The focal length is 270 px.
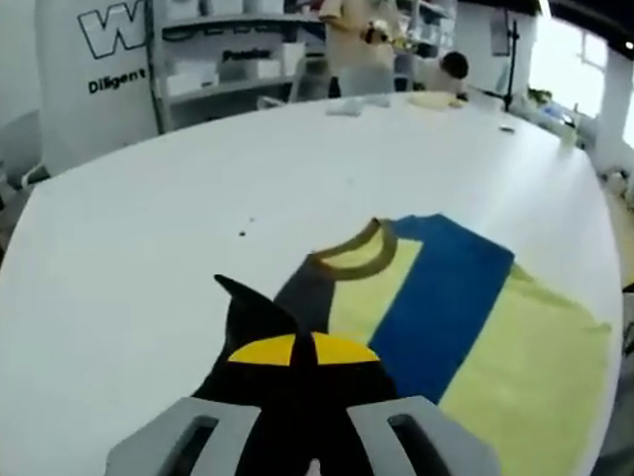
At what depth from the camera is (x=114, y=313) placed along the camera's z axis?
24.5cm

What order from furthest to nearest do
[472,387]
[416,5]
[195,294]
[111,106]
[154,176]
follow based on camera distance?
1. [416,5]
2. [111,106]
3. [154,176]
4. [195,294]
5. [472,387]

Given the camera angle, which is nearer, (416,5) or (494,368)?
(494,368)

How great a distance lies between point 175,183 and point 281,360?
0.49m

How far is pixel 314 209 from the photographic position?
16.47 inches

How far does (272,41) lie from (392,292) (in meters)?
2.86

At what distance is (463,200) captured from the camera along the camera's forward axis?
0.46 metres

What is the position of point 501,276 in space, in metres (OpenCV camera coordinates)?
(0.247, 0.057, 0.299)

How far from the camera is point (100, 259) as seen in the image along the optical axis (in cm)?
30.4

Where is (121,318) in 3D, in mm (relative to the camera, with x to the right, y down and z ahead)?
(-220, 99, 242)

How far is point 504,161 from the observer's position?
63.8 centimetres

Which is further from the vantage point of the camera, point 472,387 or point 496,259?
point 496,259

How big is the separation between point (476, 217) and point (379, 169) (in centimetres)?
22.1

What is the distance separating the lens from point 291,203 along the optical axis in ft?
1.41

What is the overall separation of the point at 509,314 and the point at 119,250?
53.4cm

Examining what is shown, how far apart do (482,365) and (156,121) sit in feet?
8.44

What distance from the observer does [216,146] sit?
619 millimetres

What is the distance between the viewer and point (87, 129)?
1493mm

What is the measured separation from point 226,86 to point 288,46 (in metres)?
0.68

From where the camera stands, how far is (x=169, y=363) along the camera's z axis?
0.21m

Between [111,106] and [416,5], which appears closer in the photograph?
[111,106]

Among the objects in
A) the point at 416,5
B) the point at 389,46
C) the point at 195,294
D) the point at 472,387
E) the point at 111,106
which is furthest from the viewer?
the point at 416,5

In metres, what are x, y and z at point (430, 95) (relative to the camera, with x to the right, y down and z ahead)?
(0.674, -0.805, 1.313)
